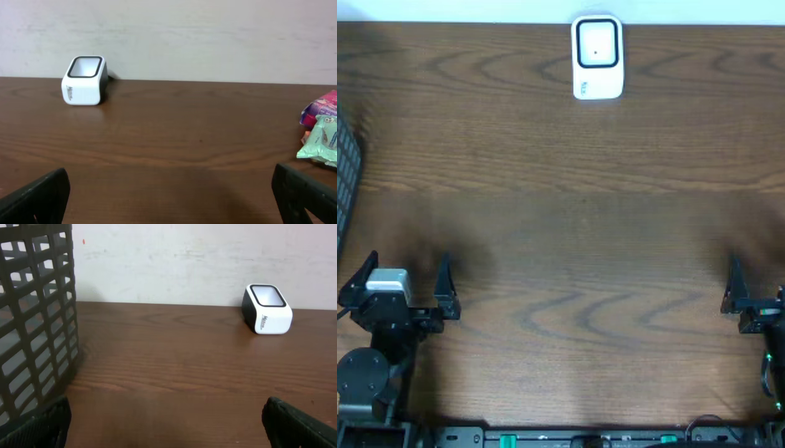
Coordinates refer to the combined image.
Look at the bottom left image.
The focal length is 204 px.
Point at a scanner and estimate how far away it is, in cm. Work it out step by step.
Location: (266, 308)
Edge pixels: (241, 309), (291, 309)
Apparent size = 291 - 241 = 50 px
True size ≈ 11.5 cm
Depth = focal length × true size / apparent size = 204 × 11.5 / 50 = 46.9 cm
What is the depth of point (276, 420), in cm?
8.4
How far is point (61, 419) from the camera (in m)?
0.094
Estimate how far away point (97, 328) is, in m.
0.478
